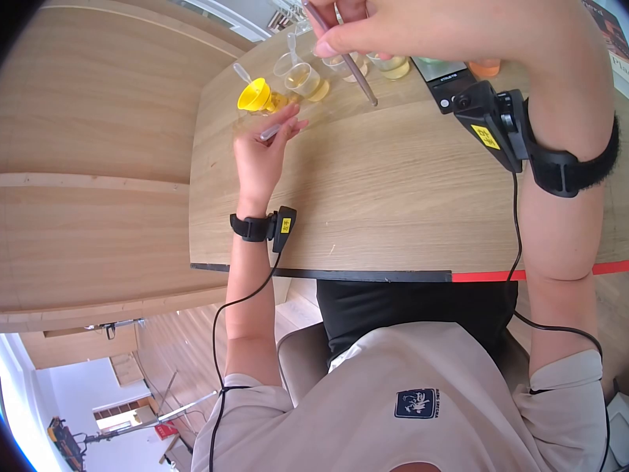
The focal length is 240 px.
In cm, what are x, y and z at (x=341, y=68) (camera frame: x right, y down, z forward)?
(3.8, -26.3, 31.4)

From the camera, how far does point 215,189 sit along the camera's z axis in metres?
0.56

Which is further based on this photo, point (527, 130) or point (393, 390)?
point (393, 390)

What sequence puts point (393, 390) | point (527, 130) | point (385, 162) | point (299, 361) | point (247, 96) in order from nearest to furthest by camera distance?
point (527, 130) < point (393, 390) < point (385, 162) < point (247, 96) < point (299, 361)

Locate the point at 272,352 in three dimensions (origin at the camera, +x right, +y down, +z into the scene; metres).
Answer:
(-0.071, 0.189, 0.361)

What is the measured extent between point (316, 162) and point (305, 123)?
0.07 meters

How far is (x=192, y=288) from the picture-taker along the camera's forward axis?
0.96m

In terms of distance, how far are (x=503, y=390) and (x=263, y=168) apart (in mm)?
406

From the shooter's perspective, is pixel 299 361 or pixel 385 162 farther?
pixel 299 361

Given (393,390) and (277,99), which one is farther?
(277,99)

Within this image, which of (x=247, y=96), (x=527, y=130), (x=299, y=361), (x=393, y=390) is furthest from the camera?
(x=299, y=361)

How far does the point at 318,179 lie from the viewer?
0.38m

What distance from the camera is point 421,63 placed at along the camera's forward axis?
265 mm

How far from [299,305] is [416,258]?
1190 millimetres

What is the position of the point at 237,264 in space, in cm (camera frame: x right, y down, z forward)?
(-11.5, 4.3, 35.1)

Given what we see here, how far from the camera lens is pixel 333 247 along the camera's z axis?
0.37 meters

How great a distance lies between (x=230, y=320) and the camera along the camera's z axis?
0.36 meters

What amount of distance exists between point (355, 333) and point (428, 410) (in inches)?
13.95

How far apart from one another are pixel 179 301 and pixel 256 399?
0.92 metres

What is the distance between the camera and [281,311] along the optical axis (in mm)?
1407

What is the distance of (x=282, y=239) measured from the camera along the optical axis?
376mm

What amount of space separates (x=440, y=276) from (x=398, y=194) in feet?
0.40

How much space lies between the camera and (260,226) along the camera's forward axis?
347 mm
